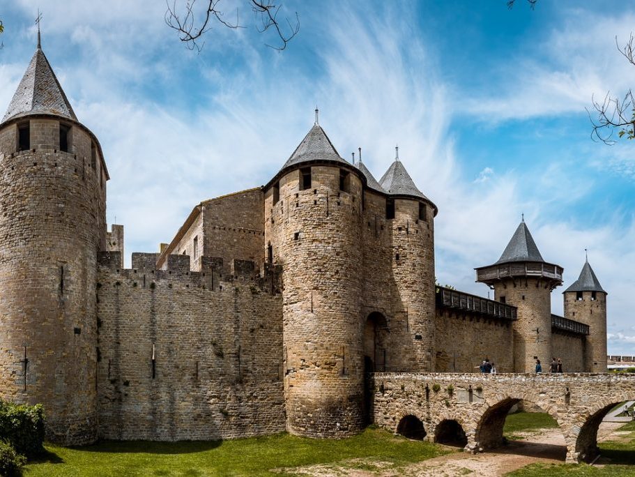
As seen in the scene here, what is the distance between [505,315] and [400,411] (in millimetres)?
16231

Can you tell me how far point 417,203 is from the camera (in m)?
28.3

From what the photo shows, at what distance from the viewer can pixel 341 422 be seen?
22734 mm

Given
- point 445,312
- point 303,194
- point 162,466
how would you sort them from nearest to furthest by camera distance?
1. point 162,466
2. point 303,194
3. point 445,312

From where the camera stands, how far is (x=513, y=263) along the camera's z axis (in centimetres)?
3912

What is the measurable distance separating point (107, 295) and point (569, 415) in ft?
53.8

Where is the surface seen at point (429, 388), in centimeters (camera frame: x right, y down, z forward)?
(428, 577, 2277)

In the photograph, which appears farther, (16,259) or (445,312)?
(445,312)

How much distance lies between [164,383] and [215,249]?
6.54 meters

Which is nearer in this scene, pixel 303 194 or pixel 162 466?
pixel 162 466

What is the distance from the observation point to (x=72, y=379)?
62.5ft

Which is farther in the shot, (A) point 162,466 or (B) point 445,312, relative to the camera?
(B) point 445,312

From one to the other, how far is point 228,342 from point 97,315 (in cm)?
498

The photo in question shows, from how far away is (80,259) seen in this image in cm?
2005

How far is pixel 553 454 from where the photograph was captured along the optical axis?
21.0 m

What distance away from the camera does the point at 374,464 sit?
62.7 ft

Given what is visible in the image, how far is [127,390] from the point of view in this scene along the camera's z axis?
69.4 ft

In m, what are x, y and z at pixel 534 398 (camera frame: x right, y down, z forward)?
(7.30, 5.39, 19.97)

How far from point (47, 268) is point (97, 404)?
5.06m

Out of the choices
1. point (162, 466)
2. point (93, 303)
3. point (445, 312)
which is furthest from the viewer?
point (445, 312)

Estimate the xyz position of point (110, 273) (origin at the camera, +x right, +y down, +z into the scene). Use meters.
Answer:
(-7.54, 1.28, 21.61)

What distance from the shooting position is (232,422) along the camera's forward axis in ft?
73.9

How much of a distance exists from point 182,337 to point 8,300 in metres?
6.11
